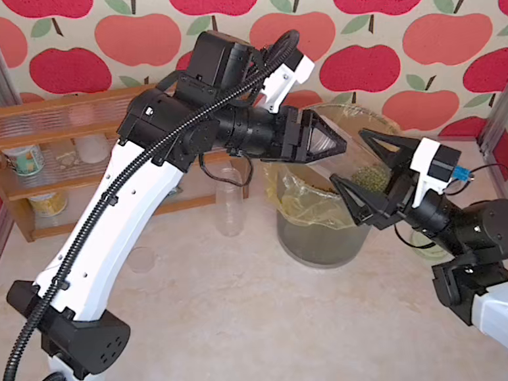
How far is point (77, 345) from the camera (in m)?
0.459
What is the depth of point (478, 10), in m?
1.004
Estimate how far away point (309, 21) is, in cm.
103.1
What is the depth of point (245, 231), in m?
1.059
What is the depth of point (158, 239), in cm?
105.1
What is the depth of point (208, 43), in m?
0.508
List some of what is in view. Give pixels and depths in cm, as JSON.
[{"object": "green white cup", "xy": [29, 160], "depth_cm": 92.9}, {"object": "metal mesh trash bin", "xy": [310, 245], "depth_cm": 100.0}]
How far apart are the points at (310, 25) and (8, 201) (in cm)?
71.5
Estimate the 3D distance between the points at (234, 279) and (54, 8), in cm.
67.3
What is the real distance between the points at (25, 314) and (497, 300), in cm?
52.4
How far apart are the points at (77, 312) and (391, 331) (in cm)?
65.5
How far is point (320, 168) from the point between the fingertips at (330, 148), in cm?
3.1
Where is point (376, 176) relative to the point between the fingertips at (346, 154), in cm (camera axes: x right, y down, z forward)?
4.7, 2.9, 2.0
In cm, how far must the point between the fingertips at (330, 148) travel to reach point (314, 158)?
7.3
